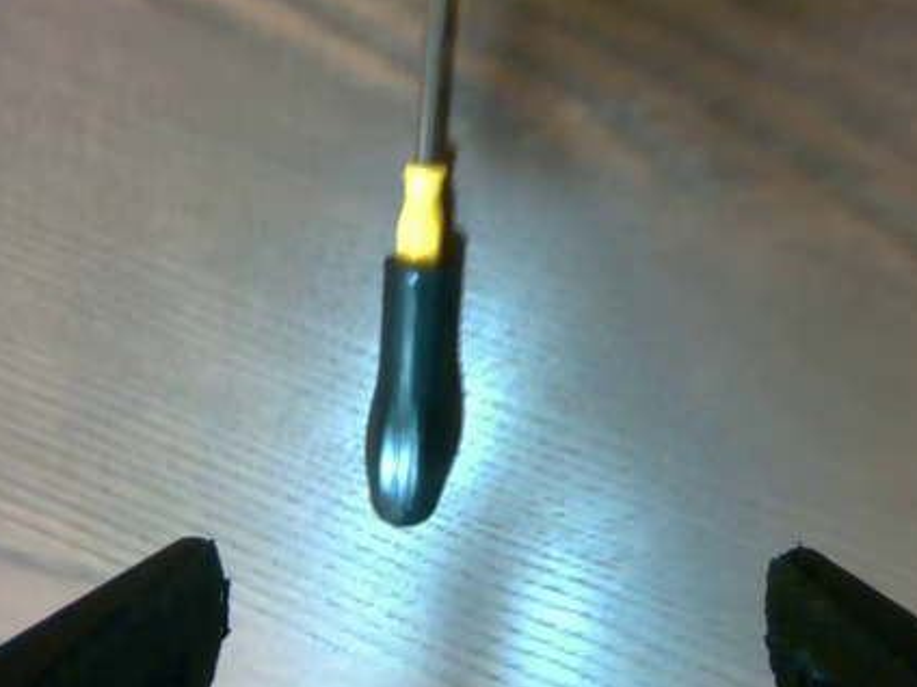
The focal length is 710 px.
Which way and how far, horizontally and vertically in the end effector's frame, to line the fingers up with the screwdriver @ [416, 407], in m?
0.022 meters to the left and 0.029 meters down.
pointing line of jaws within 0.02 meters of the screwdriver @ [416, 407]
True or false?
False.
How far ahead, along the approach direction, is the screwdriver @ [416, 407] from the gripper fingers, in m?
Approx. 0.090 meters.
